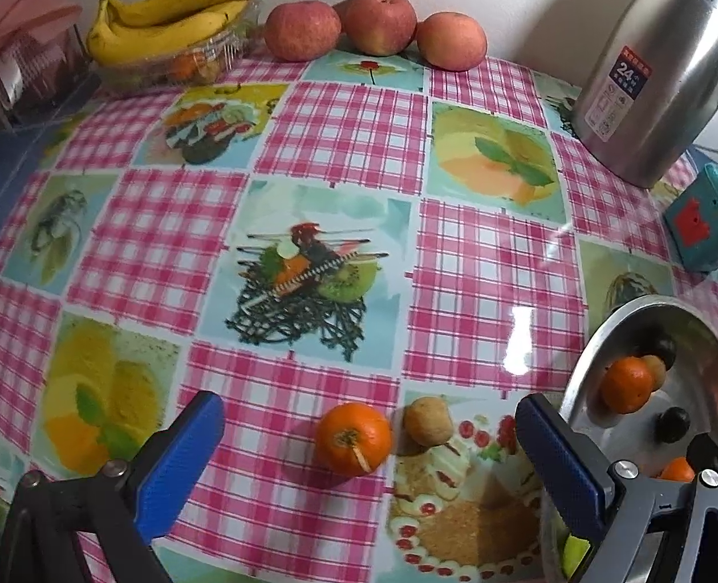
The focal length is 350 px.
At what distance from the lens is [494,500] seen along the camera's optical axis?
0.524 ft

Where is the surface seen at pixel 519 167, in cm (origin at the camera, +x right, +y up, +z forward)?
(13.0, 10.1, 25.1)

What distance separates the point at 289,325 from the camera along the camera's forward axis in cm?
19.7

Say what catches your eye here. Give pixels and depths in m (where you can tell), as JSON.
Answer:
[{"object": "teal box", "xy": [709, 226]}, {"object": "small brown fruit", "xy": [428, 421], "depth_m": 0.159}, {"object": "bowl", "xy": [589, 346], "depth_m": 0.163}, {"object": "steel kettle", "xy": [664, 78]}]

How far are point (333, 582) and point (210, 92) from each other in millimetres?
401

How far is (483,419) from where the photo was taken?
0.585ft

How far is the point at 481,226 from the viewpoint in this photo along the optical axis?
22.8cm

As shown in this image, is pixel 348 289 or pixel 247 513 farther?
pixel 348 289

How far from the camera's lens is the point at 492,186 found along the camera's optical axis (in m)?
0.241

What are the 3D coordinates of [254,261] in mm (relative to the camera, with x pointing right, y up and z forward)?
(-65, 18, 212)

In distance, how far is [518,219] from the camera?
23.2 centimetres

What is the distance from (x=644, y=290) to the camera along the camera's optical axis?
8.42 inches

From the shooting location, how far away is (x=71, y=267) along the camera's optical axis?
20.6cm

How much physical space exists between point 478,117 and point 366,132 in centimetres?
10.7

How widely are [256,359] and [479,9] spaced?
0.414m

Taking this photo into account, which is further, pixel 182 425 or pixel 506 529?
pixel 506 529

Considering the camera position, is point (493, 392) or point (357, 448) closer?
point (357, 448)

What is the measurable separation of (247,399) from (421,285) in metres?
0.121
